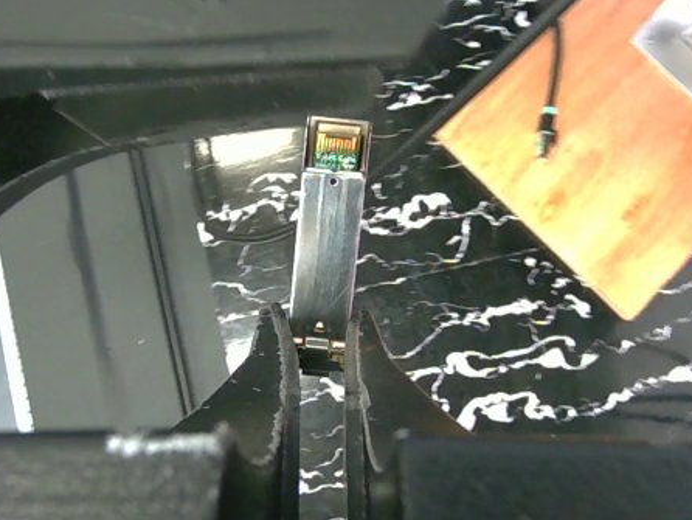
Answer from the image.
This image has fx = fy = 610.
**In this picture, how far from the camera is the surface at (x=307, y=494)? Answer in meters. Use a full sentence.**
The distance from the camera to the surface at (x=307, y=494) is 0.484 m.

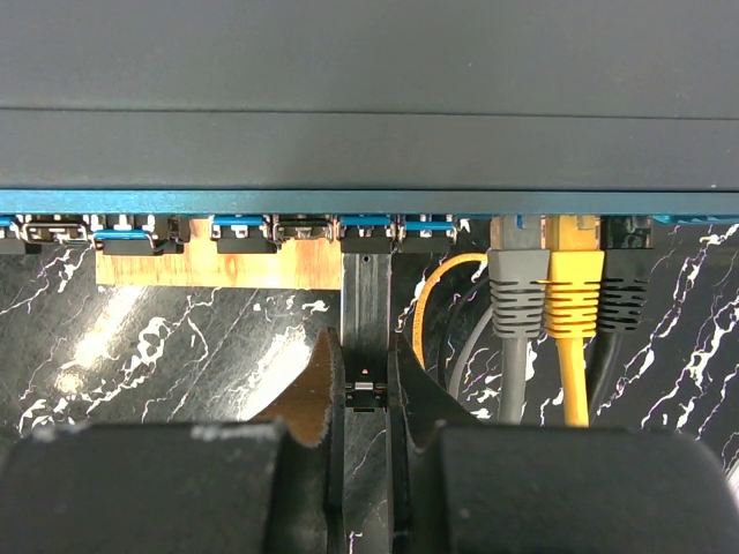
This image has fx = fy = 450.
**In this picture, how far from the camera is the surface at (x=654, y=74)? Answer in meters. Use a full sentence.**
The distance from the camera to the surface at (x=654, y=74) is 0.097 m.

